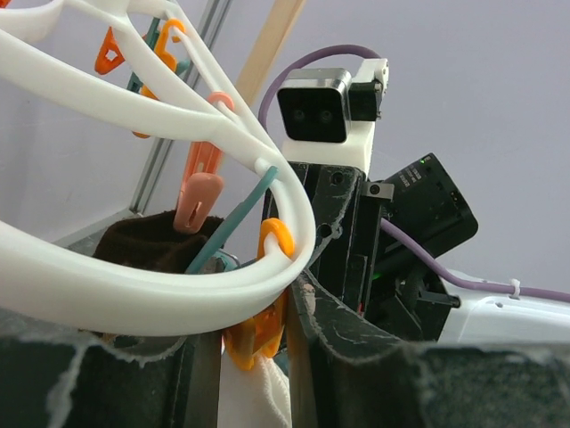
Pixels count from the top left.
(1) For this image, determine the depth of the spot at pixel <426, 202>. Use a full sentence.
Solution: The estimated depth of the spot at pixel <426, 202> from the camera is 290 mm.
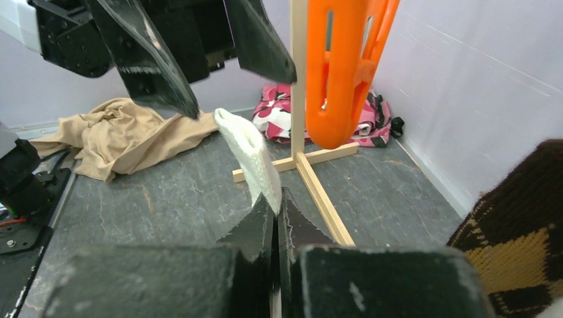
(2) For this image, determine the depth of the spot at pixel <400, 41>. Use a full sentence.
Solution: The estimated depth of the spot at pixel <400, 41> from the camera is 632 mm.
